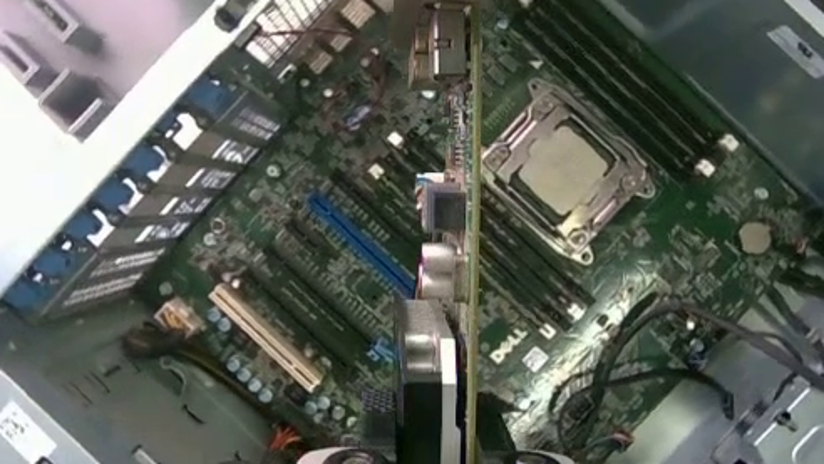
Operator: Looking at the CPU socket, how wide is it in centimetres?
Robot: That'd be about 8.4 centimetres.
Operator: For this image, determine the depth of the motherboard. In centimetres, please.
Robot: 40.0 centimetres from the camera.
